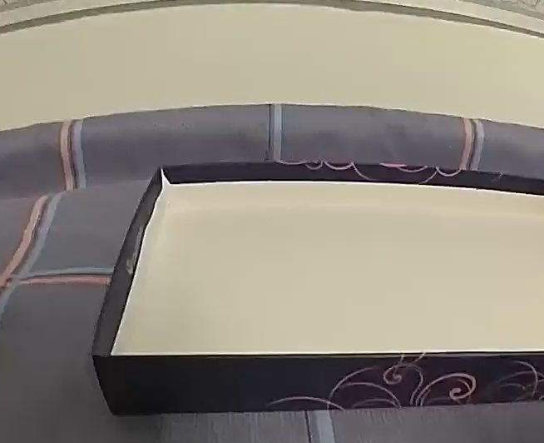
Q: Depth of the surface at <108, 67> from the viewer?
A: roughly 40.5 cm
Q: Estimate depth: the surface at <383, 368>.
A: roughly 18.2 cm
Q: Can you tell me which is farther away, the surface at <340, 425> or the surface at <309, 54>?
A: the surface at <309, 54>
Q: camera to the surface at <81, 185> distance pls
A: roughly 41.6 cm
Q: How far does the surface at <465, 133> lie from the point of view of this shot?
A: roughly 42.3 cm
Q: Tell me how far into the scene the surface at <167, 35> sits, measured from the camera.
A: roughly 39.8 cm
